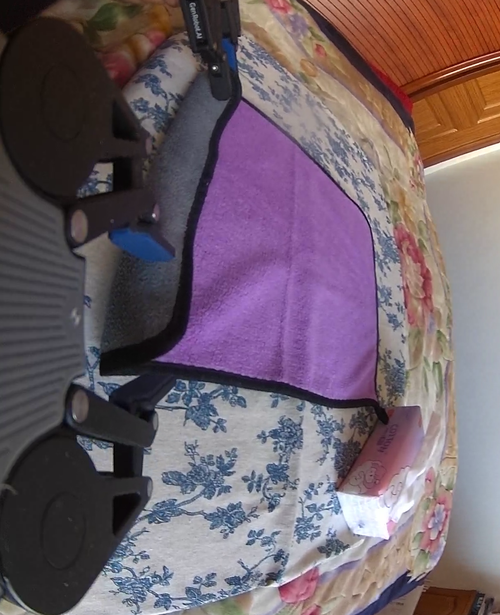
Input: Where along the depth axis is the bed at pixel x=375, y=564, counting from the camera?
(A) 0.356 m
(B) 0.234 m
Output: (A) 0.356 m
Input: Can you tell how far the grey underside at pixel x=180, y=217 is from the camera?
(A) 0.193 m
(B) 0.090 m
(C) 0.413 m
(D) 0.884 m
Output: (A) 0.193 m
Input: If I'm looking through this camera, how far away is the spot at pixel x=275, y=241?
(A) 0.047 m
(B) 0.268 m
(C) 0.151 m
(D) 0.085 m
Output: (B) 0.268 m
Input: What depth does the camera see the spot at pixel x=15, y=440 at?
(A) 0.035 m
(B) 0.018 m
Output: (A) 0.035 m
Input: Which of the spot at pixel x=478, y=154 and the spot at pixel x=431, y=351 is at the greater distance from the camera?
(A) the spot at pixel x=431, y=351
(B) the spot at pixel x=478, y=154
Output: (B) the spot at pixel x=478, y=154
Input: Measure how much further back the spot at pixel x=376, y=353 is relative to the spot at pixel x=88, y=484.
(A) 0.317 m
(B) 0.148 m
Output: (A) 0.317 m
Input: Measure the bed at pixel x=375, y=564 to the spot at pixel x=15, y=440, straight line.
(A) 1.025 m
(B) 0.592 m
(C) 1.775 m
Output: (B) 0.592 m
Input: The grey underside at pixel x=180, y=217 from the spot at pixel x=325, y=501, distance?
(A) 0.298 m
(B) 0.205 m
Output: (A) 0.298 m
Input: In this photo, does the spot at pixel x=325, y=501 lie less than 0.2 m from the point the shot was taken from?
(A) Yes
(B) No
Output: (B) No
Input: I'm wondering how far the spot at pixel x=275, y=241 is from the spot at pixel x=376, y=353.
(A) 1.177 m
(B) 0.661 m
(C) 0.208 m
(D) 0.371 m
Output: (C) 0.208 m
